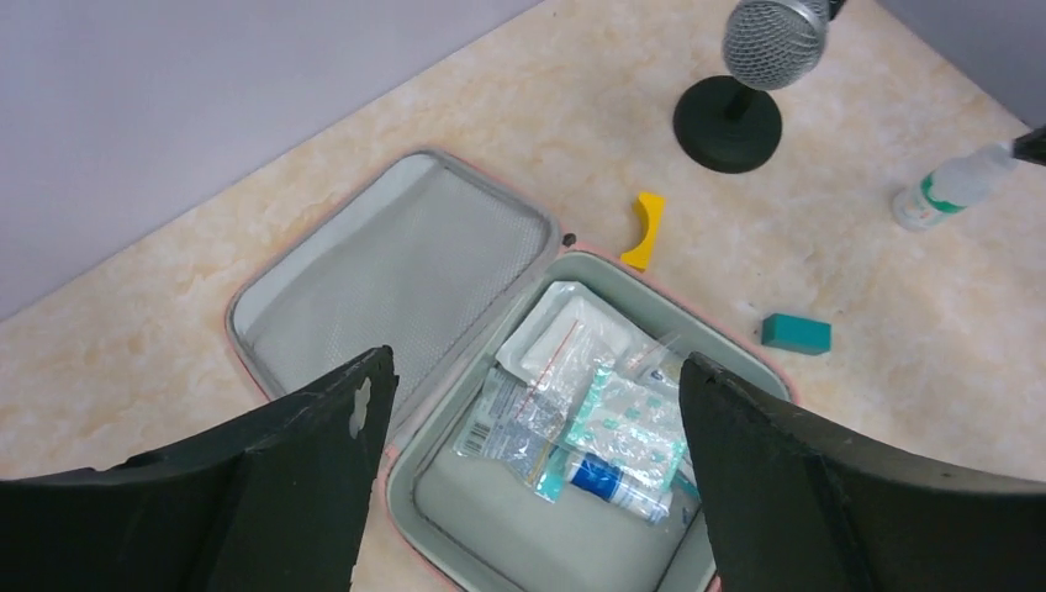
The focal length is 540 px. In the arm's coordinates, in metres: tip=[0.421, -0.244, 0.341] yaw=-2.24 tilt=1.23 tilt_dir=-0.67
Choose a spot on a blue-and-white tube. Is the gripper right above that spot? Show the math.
Blue-and-white tube: at (617, 484)
Spot straight below the gripper: (528, 450)
Gap right in the image ≈ 0.067 m
Gap up in the image ≈ -0.026 m
Image right, in the arm's axes = (cos(yaw), sin(yaw)) = (cos(-2.24), sin(-2.24)) = (-0.620, -0.784)
Image up, in the arm's axes = (-sin(yaw), cos(yaw)) = (0.784, -0.620)
Move = gap right × image right + gap up × image up = 0.067 × (-0.620, -0.784) + (-0.026) × (0.784, -0.620) = (-0.062, -0.036) m
Target = tip + move = (0.421, -0.244) + (-0.062, -0.036) = (0.359, -0.280) m
Length of the move = √((-0.062)² + (-0.036)²) = 0.072 m
Lined up (within 0.02 m)? 0.072 ≥ 0.02, so no
